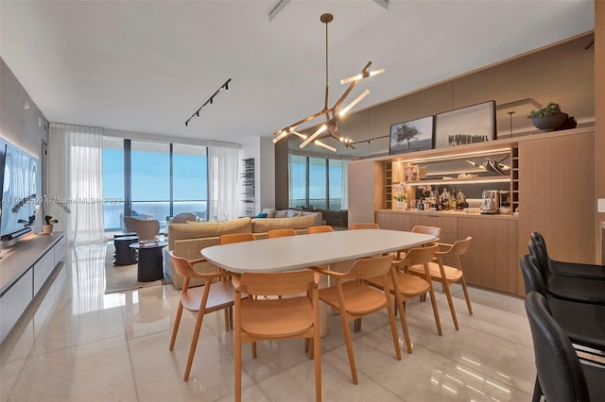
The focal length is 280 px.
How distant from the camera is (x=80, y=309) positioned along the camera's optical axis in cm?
302

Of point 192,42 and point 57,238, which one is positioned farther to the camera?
point 57,238

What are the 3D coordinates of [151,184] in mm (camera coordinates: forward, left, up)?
(10484, 5640, 619)

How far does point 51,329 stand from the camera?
2.54 meters

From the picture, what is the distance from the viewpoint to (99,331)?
252cm

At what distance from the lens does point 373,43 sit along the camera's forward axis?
325 cm

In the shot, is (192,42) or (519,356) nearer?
(519,356)

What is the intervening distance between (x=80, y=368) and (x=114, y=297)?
4.98 ft

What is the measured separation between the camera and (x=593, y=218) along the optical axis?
110 inches

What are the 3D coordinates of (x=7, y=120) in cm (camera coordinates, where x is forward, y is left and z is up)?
(368, 387, 106)

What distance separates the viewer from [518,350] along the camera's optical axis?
2.16 meters

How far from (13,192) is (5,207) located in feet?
1.33

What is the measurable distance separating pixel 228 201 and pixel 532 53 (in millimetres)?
7738

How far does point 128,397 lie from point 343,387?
1.32 meters

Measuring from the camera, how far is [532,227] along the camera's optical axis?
3.16 meters

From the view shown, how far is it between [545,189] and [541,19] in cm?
174

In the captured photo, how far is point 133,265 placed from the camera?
192 inches

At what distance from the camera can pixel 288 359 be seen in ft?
6.88

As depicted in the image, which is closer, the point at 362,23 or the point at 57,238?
the point at 362,23

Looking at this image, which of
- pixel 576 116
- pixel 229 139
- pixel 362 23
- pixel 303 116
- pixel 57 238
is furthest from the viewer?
pixel 229 139

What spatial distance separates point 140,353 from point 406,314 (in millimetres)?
2412

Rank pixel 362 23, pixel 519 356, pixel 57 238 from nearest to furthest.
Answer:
pixel 519 356 → pixel 362 23 → pixel 57 238

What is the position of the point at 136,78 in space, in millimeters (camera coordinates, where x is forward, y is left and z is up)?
(4180, 2474, 1826)
